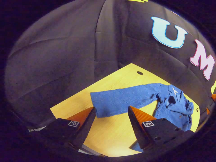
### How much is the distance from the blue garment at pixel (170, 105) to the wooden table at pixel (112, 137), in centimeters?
32.9 cm.

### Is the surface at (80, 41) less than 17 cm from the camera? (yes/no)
No.

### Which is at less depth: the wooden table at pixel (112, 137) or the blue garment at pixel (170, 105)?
The wooden table.

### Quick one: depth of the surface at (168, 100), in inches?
11.0 in.

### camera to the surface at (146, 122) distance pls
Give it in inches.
2.9 in.

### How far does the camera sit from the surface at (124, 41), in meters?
0.534 m.

